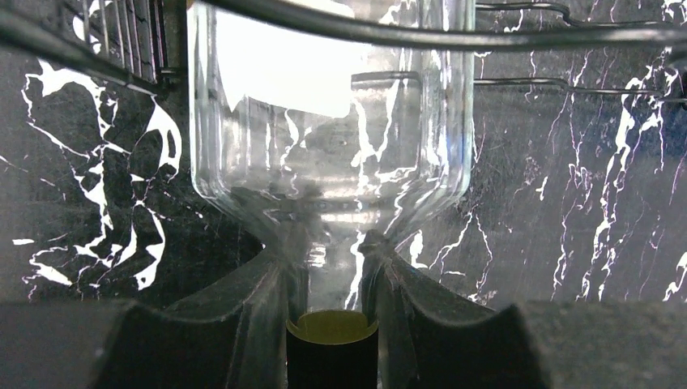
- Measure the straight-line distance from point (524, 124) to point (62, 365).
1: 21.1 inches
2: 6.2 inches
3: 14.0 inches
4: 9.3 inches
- 4
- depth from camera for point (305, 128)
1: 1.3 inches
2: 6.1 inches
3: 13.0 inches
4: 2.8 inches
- 2
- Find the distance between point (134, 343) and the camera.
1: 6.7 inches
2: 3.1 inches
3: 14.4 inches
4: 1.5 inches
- 4
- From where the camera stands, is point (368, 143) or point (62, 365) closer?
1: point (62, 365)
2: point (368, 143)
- 1
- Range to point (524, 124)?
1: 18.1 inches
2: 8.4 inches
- 2
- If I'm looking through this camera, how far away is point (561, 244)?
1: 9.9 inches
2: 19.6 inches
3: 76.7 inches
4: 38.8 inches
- 1
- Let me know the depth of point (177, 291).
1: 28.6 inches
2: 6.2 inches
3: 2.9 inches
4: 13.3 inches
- 2
